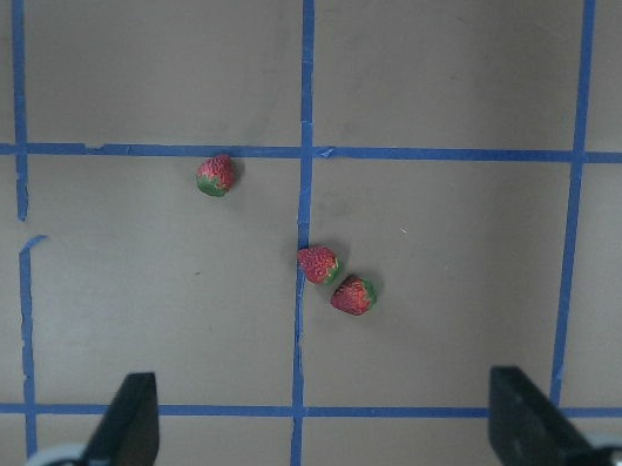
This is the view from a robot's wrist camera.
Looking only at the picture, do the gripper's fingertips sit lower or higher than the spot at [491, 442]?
Higher.
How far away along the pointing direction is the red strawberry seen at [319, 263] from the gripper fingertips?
About 29.2 centimeters.
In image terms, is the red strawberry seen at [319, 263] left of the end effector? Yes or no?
no
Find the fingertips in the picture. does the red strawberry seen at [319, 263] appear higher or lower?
Higher.
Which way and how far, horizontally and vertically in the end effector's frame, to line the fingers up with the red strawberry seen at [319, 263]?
Right: 1.9 centimeters, down: 3.7 centimeters.
